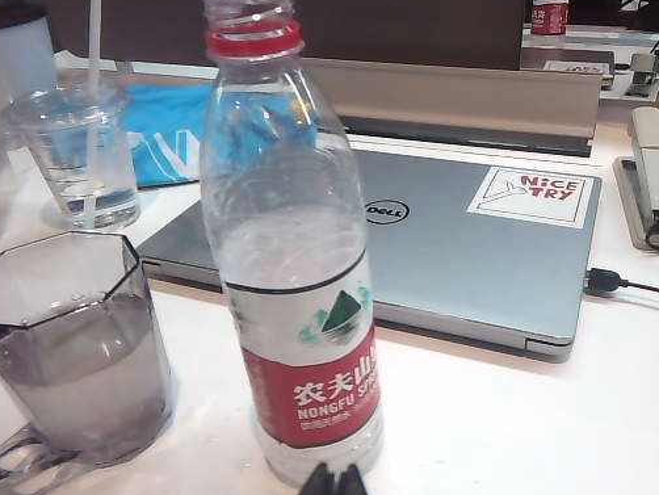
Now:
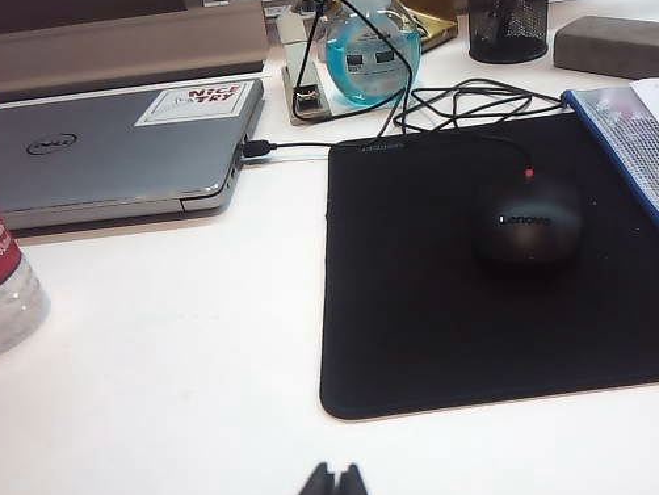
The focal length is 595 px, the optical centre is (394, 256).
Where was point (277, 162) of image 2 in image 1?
[623, 301]
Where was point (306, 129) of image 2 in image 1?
[654, 260]
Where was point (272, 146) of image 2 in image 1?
[623, 282]
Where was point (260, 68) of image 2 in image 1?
[587, 152]
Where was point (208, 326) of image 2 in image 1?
out of view
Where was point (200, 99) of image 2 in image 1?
[534, 190]
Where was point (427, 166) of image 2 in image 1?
out of view
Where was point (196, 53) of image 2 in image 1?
[515, 115]
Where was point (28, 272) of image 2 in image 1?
[380, 405]
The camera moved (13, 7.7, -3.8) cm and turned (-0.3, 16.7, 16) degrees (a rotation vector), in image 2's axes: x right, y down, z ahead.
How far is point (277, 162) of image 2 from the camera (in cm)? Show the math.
Match in image 1: (623, 301)
Lens distortion: small
Without the rotation = (623, 301) rotated by (0.3, -16.7, -16) degrees = (444, 258)
Parallax in x = 444 - 277 = 167 px
Pixels from centre = 444 - 394 = 50 px
Depth = (focal length · move right - pixels from centre · move ahead) / parallax = (595 · 13 - 50 · (-3.8)) / 167 = (7735 - (-190)) / 167 = 7925 / 167 = 47.5 cm
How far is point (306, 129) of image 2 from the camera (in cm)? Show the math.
Match in image 1: (654, 260)
Lens distortion: small
Without the rotation = (654, 260) rotated by (0.3, -16.7, -16) degrees = (460, 213)
Parallax in x = 460 - 306 = 154 px
Pixels from centre = 460 - 394 = 66 px
Depth = (focal length · move right - pixels from centre · move ahead) / parallax = (595 · 13 - 66 · (-3.8)) / 154 = (7735 - (-250.8)) / 154 = 7985.8 / 154 = 51.9 cm
